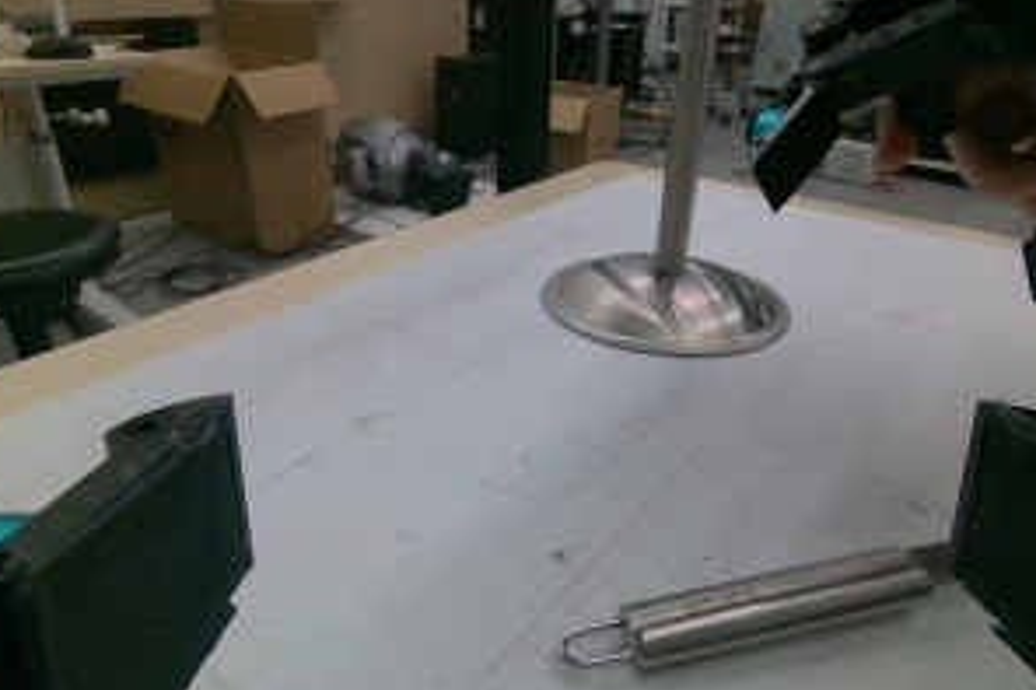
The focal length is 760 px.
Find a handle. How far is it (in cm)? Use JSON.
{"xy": [761, 607], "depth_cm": 23.0}
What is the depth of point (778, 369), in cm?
39.7
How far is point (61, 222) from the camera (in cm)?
118.1
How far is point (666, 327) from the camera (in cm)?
42.8
